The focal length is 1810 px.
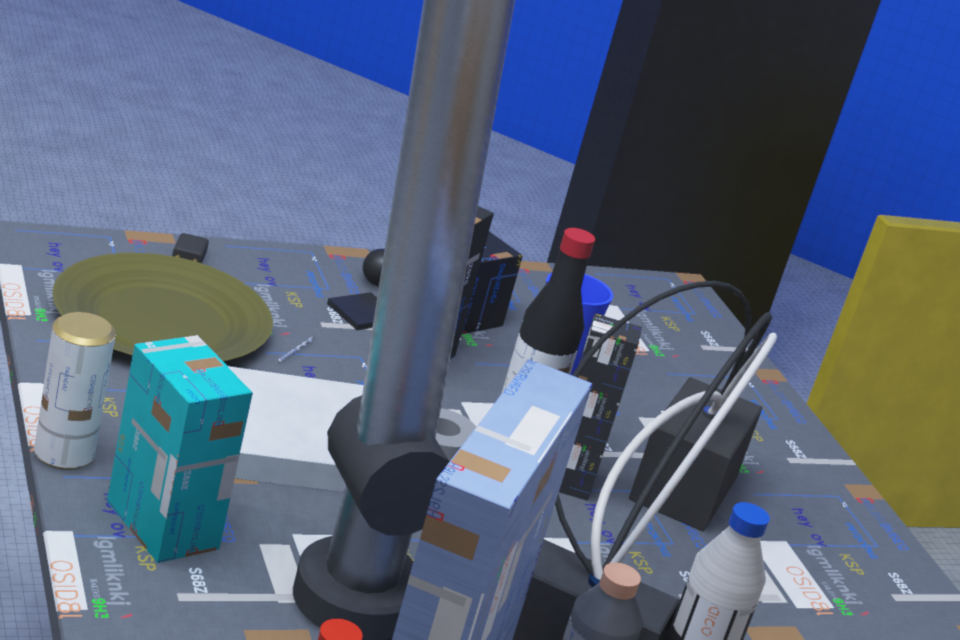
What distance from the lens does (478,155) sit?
4.275ft

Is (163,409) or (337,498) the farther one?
(337,498)

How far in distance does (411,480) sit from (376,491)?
1.14 inches

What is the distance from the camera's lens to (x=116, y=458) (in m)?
1.54

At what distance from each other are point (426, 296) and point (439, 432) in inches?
18.26

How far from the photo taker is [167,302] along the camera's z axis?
1.89 m

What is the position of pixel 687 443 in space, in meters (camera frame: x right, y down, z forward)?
(0.197, 0.118, 1.723)

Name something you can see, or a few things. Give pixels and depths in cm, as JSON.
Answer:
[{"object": "tile", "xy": [355, 309], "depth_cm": 196.5}, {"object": "box", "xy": [600, 402], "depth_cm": 170.2}]

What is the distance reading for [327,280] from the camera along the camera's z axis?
202.6 cm

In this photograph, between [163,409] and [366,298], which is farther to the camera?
[366,298]

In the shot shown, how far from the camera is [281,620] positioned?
1.48 metres

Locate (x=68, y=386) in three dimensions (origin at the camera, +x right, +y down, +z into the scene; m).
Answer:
(-0.351, 0.057, 1.544)

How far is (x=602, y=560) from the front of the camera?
1667 mm

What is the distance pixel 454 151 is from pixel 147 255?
730 millimetres

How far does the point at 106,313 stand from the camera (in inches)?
72.25

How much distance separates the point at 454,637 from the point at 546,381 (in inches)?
8.32

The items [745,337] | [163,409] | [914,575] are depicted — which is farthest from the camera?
[914,575]

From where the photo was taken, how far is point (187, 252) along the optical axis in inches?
77.37
